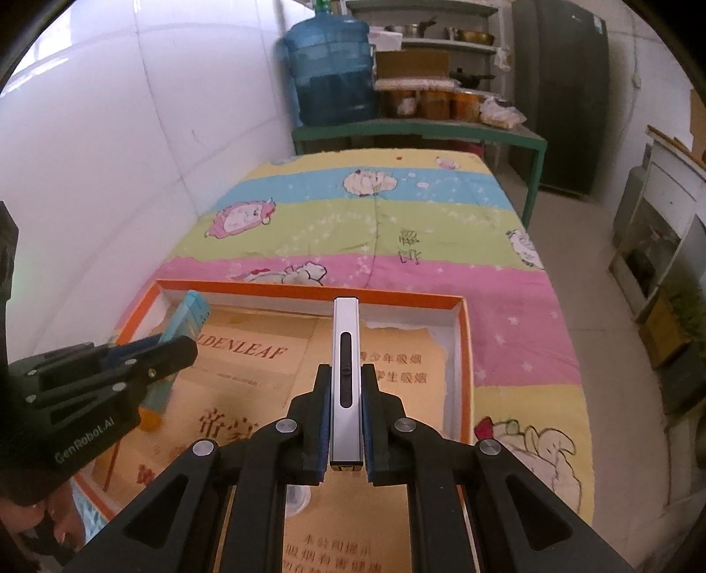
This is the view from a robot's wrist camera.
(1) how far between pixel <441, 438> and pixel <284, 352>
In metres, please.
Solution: 0.152 m
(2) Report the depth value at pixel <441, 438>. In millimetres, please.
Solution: 70 mm
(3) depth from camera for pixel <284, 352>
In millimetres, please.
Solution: 202 mm
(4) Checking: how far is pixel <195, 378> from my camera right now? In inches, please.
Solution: 7.4 in
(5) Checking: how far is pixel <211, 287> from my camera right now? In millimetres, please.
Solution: 230 mm
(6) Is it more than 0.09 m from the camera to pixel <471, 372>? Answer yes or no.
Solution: yes
